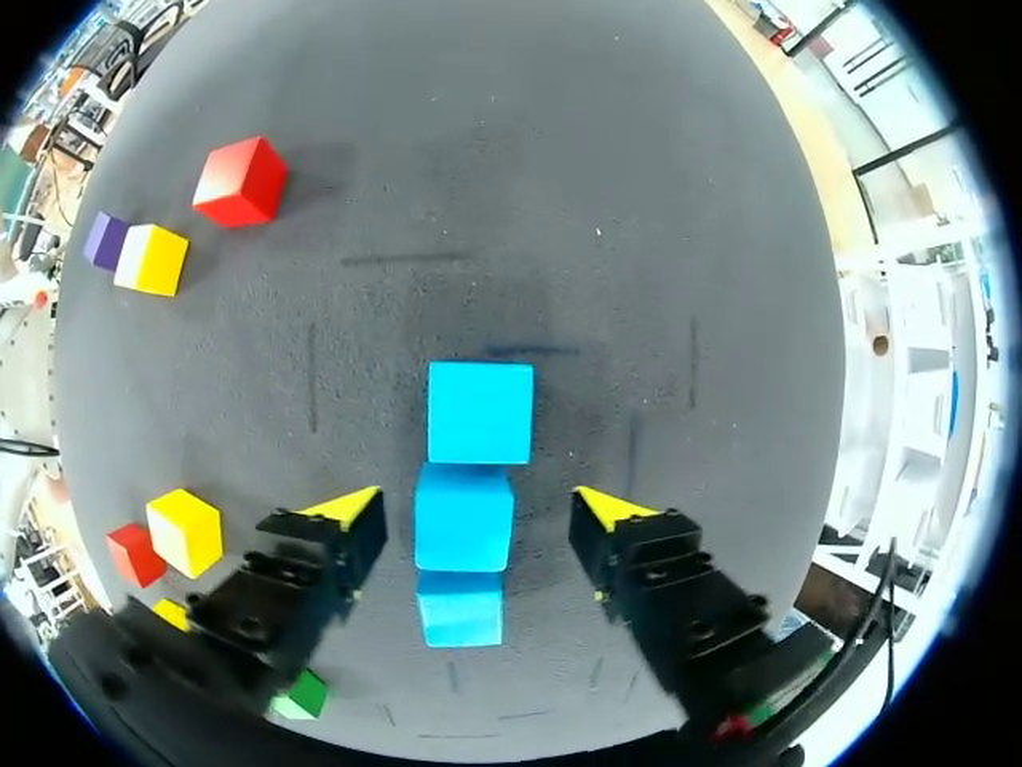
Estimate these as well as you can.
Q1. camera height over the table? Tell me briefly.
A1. The camera is at 0.126 m.

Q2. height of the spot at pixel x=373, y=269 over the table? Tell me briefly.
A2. Its height is 0.000 m.

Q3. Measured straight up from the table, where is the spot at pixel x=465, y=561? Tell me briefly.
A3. It's 0.029 m up.

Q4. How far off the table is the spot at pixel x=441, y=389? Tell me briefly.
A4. It's 0.029 m up.

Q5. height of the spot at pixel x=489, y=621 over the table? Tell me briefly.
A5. It's 0.030 m up.

